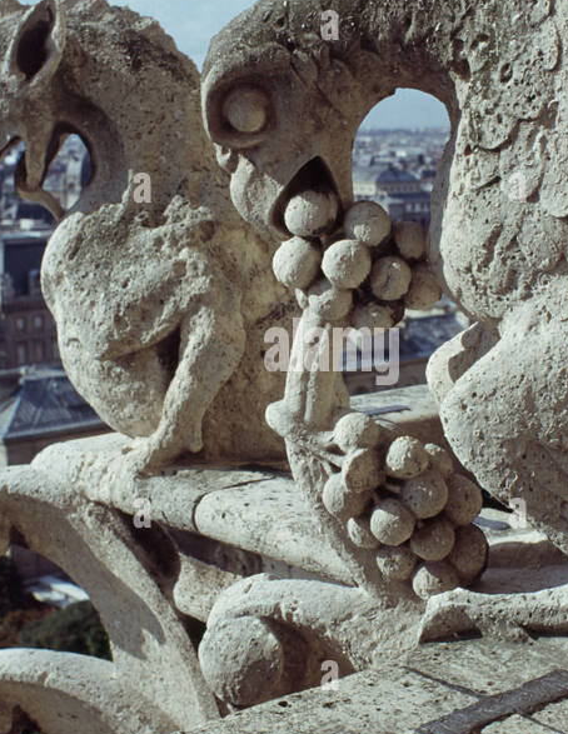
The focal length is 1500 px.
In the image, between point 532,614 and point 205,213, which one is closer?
point 532,614

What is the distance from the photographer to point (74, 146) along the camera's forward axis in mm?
29534

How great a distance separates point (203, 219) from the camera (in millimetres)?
4611

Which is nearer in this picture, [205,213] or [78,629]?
[205,213]

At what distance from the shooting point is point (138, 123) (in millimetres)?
4666

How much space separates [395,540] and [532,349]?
1.84 feet

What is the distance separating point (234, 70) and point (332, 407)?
79 cm

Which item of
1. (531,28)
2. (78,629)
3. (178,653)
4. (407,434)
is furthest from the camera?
(78,629)

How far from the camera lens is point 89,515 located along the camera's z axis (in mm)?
4581

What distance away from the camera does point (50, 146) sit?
4795 mm

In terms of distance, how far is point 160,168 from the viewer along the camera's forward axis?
466 centimetres

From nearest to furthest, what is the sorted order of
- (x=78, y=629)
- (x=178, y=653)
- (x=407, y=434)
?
(x=407, y=434) < (x=178, y=653) < (x=78, y=629)

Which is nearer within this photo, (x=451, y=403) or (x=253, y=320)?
(x=451, y=403)

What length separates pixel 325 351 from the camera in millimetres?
3427

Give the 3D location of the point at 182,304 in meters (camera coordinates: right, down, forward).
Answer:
(-0.31, -0.19, 4.60)

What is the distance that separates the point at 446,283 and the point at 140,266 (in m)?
1.66

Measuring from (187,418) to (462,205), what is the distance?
1659mm

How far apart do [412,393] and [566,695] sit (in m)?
2.23

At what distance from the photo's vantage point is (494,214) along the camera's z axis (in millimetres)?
3010

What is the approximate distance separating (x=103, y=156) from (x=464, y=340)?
1.89 meters

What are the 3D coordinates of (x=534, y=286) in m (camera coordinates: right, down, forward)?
(0.50, -0.16, 2.98)

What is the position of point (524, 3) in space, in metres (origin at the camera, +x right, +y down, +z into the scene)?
(0.47, -0.71, 2.92)

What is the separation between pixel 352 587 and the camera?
11.3ft
